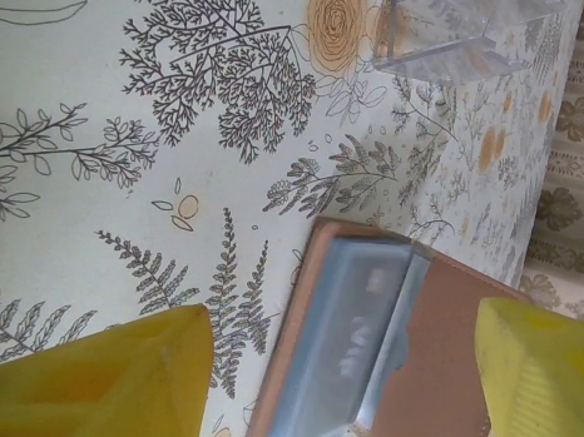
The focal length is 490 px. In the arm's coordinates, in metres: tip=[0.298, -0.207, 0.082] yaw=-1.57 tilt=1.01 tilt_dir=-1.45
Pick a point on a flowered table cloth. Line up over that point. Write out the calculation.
Flowered table cloth: pixel (159, 95)
Going straight down, the gripper lands at: (127, 235)
Error right in the image: about 0.015 m
Error up in the image: about 0.034 m
Image right, in the arm's axes = (cos(yaw), sin(yaw)) = (cos(-1.57), sin(-1.57)) = (0.001, -1.000)
Image up, in the arm's axes = (-sin(yaw), cos(yaw)) = (1.000, 0.001)
Move = error right * image right + error up * image up = 0.015 * (0.001, -1.000) + 0.034 * (1.000, 0.001) = (0.034, -0.015) m
Goal = tip + move = (0.298, -0.207) + (0.034, -0.015) = (0.332, -0.222) m
Distance to move = sqrt(0.034^2 + (-0.015)^2) = 0.037 m
Lined up before the move (within 0.02 m)? 0.037 >= 0.02, so no
